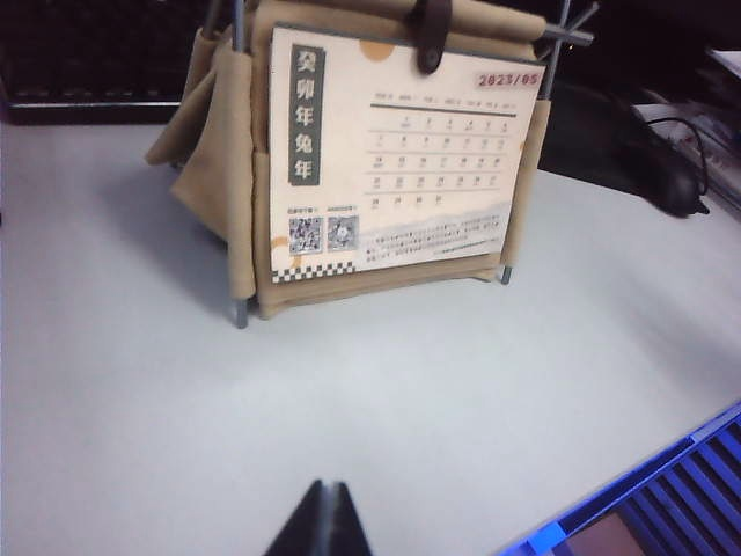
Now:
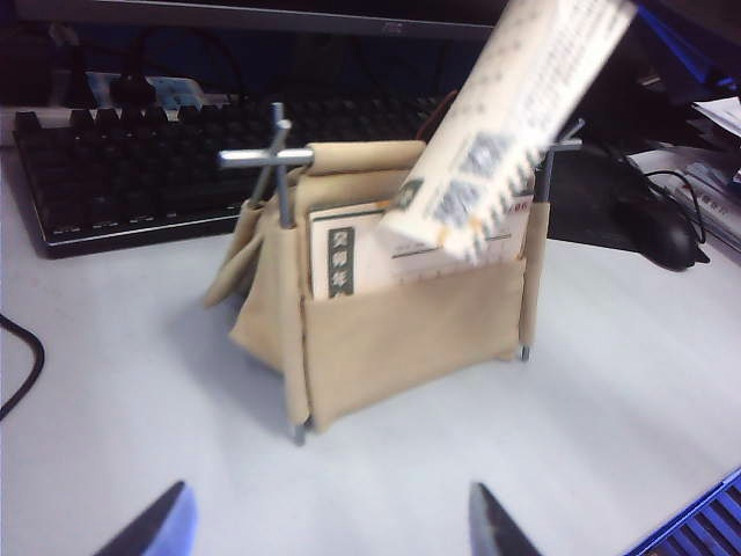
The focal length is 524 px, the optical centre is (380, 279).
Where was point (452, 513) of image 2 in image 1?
[446, 419]
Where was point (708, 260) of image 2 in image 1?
[707, 211]
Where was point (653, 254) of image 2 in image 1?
[654, 198]
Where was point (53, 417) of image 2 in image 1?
[9, 283]
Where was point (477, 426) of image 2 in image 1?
[474, 340]
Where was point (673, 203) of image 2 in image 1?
[675, 153]
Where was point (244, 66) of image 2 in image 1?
out of view
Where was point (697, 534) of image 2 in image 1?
[655, 494]
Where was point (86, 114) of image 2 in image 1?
out of view
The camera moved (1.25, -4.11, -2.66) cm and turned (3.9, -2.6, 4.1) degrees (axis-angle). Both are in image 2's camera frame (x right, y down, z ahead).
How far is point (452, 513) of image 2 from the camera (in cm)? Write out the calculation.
Match in image 1: (446, 419)
Lens distortion: small
Without the rotation = (446, 419) rotated by (-3.9, 2.6, -4.1) degrees = (483, 453)
Shift in y = 453 − 513 = -60 px
Pixels from centre = 453 − 279 = 174 px
Depth = (focal length × move down − pixels from centre × move ahead) ÷ shift = (524 × (-4.11) − 174 × (-2.66)) ÷ (-60) = (-2153.64 − (-462.84)) ÷ (-60) = -1690.8 ÷ (-60) = 28.2 cm
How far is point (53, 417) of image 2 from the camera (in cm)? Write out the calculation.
Match in image 1: (9, 283)
Lens distortion: small
Without the rotation = (9, 283) rotated by (-3.9, 2.6, -4.1) degrees = (44, 343)
Shift in y = 343 − 417 = -74 px
Pixels from centre = 343 − 279 = 64 px
Depth = (focal length × move down − pixels from centre × move ahead) ÷ shift = (524 × (-4.11) − 64 × (-2.66)) ÷ (-74) = (-2153.64 − (-170.24)) ÷ (-74) = -1983.4 ÷ (-74) = 26.8 cm
